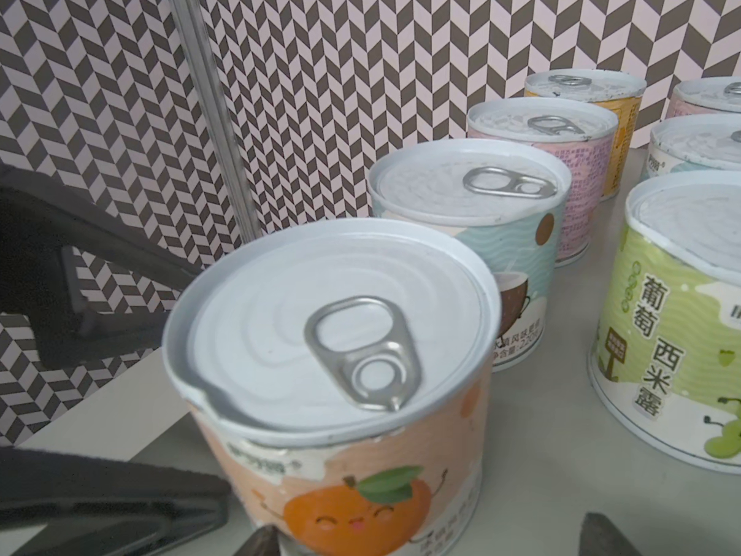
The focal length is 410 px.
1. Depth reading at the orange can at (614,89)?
0.25 meters
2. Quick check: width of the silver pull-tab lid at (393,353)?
0.02 meters
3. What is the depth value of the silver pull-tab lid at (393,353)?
0.08 meters
